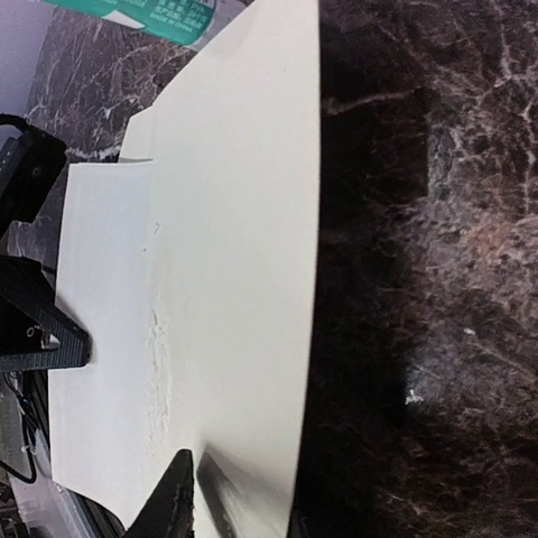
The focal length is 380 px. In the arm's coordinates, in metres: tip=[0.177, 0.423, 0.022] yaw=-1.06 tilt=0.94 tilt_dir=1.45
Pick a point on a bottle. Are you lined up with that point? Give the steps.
Bottle: at (189, 22)
Where the gripper would land if lowered vertically: (236, 464)
Offset right in the picture ≈ -0.008 m
Offset up in the picture ≈ 0.126 m
Picture right, in the arm's axes = (cos(yaw), sin(yaw)) = (cos(-1.06), sin(-1.06)) = (0.489, -0.872)
Picture up, in the arm's axes = (-sin(yaw), cos(yaw)) = (0.872, 0.489)
Move = offset right · picture right + offset up · picture up = -0.008 · (0.489, -0.872) + 0.126 · (0.872, 0.489) = (0.106, 0.069) m
Goal = tip + move = (0.177, 0.423) + (0.106, 0.069) = (0.283, 0.492) m
Length of the move = √(0.106² + 0.069²) = 0.126 m
Lined up (within 0.02 m)? 0.126 ≥ 0.02, so no
